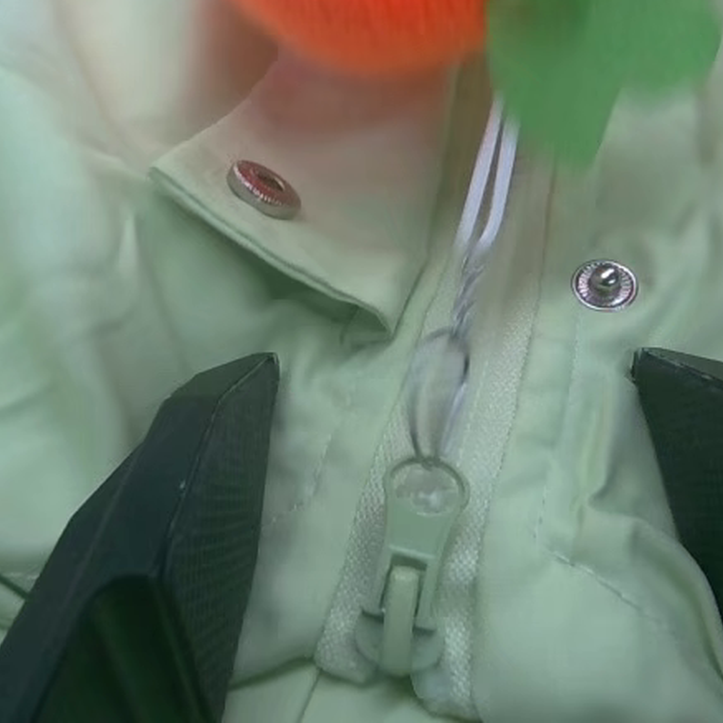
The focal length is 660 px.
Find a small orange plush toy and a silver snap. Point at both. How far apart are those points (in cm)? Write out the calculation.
Small orange plush toy: at (584, 15), depth: about 7.9 cm
Silver snap: at (263, 189), depth: about 9.9 cm
Gap across the image: about 4.6 cm
Depth gap = 9.9 - 7.9 = 2.0 cm
Total distance = sqrt(gap across the image^2 + depth gap^2) = sqrt(4.6^2 + 2.0^2) = 5.0 cm
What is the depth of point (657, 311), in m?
0.103
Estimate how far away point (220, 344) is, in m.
0.098
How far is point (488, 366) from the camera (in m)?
0.097
